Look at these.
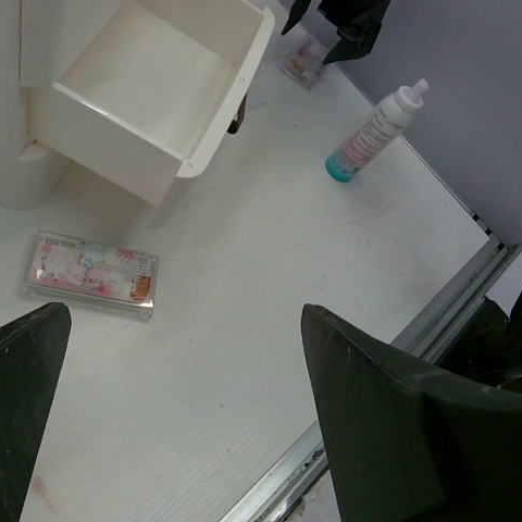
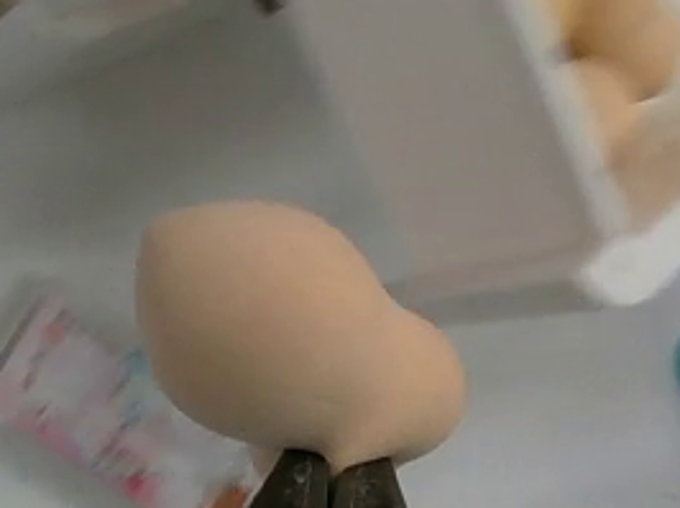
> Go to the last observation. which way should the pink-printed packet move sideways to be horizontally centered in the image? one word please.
Right
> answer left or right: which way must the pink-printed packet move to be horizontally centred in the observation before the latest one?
Right
